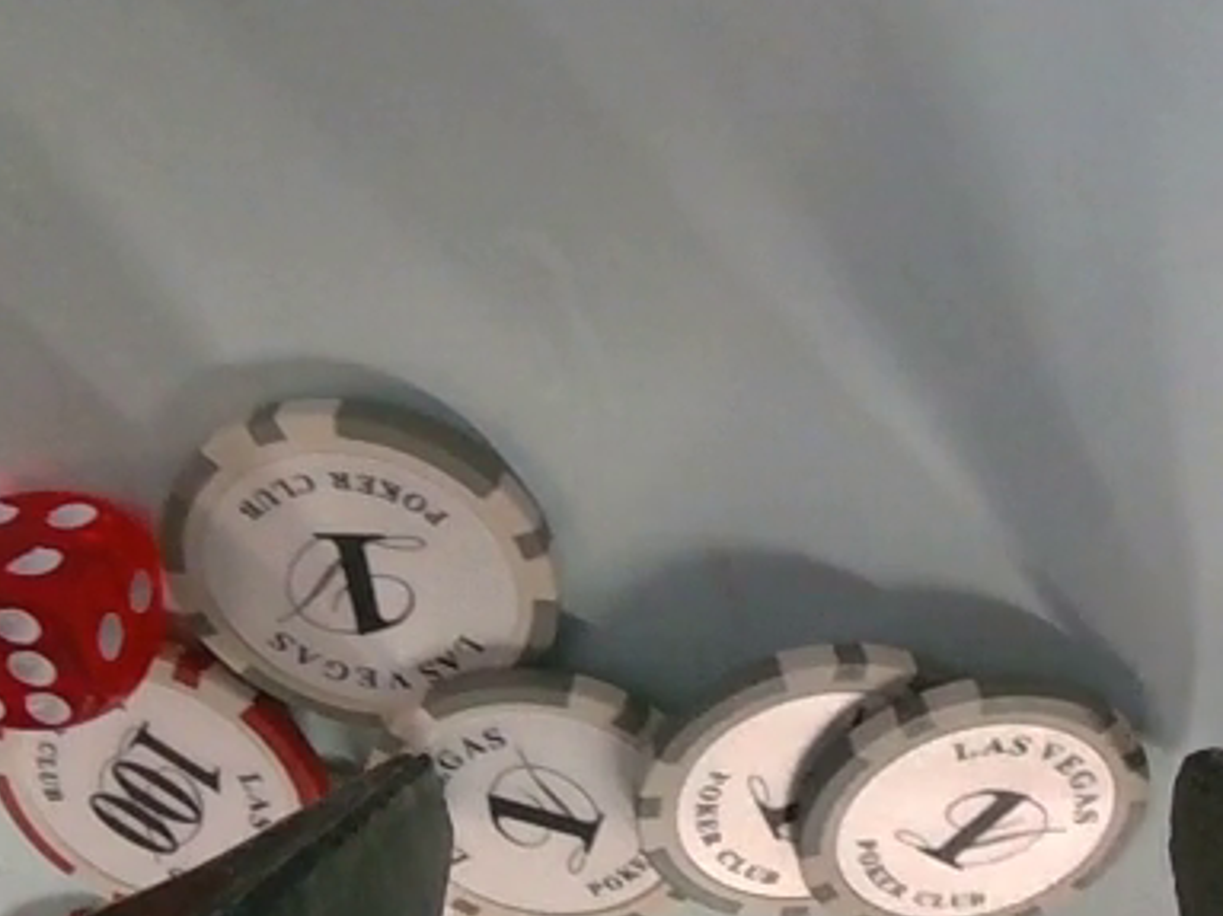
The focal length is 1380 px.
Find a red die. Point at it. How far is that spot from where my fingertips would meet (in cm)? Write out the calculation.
Where the fingertips would meet: pixel (803, 787), depth ≈ 14.9 cm
Red die: pixel (33, 579), depth ≈ 12.7 cm
Forward = object depth - fingertip depth = 12.7 - 14.9 = -2.2 cm
Right of the fingertips ≈ -7.1 cm
Down from the fingertips ≈ -2.2 cm
Distance = √(forward² + right² + down²) = √((-2.2)² + (-7.1)² + (-2.2)²) = 7.8 cm
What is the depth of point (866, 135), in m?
0.113
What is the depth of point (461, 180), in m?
0.117
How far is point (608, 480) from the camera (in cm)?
13.4
